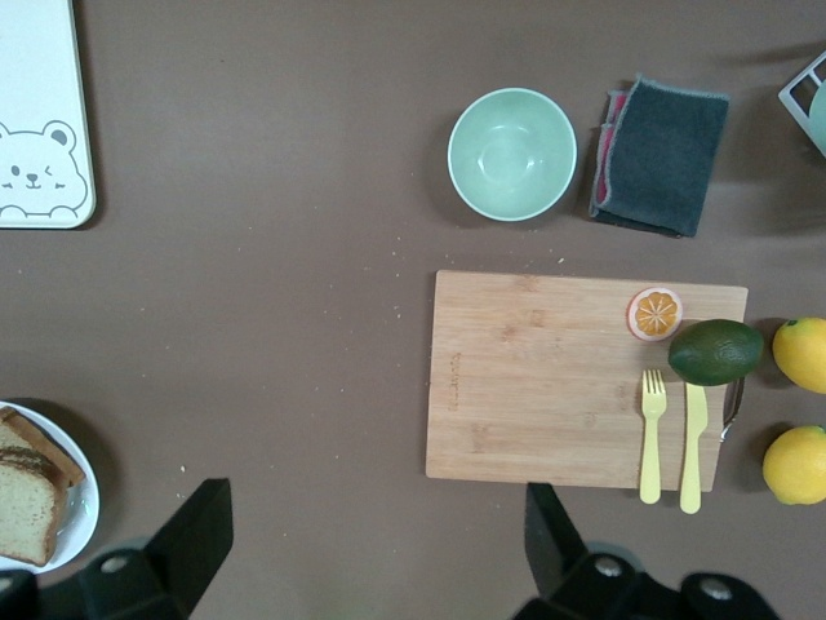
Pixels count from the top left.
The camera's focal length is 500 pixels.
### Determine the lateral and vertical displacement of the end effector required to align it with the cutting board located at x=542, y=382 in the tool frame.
Right by 0.152 m / down by 0.061 m.

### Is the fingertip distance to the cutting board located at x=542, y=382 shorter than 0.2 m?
Nope.

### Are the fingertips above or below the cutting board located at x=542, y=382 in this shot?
Below.

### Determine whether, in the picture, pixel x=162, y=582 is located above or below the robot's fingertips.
Below.

